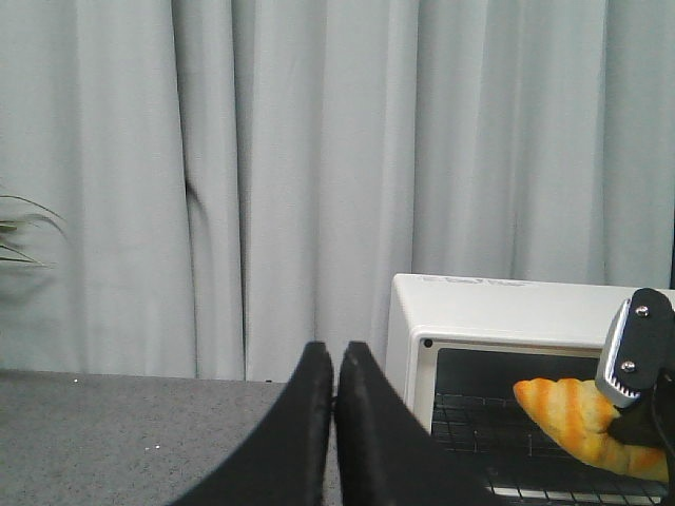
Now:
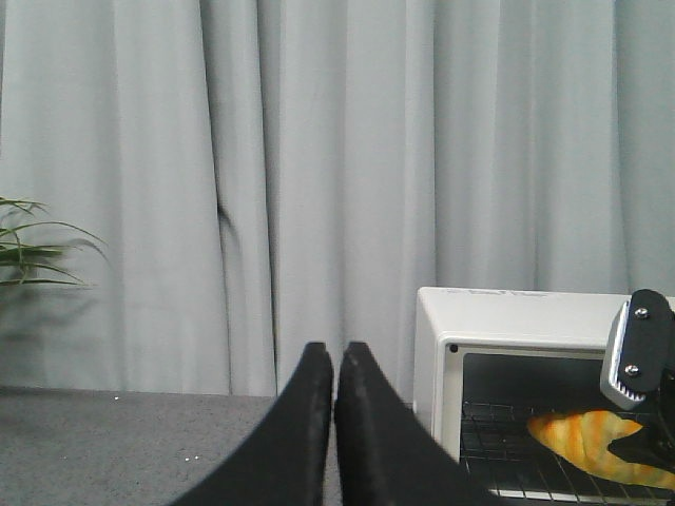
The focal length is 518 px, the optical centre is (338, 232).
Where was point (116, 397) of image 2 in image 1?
[75, 380]
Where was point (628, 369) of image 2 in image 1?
moved
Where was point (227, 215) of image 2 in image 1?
[195, 192]
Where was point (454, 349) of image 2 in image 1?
[428, 344]
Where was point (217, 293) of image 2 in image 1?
[184, 274]
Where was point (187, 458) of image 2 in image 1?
[147, 447]
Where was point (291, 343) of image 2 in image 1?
[262, 326]
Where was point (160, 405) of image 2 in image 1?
[122, 389]
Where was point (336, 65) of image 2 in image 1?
[315, 37]
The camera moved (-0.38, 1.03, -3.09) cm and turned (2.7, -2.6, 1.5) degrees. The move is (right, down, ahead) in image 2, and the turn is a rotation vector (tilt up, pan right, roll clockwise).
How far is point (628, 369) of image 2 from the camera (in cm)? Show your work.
Match in image 1: it moved, so can't triangulate
Depth by eye ≈ 30.9 cm
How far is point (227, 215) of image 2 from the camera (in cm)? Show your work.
Match in image 1: (195, 192)
Lens distortion: small
Without the rotation = (195, 192) rotated by (-2.7, 2.6, -1.5) degrees = (220, 220)
Shift in x = 220 - 227 = -7 px, too small to triangulate
Depth by eye ≈ 79.6 cm
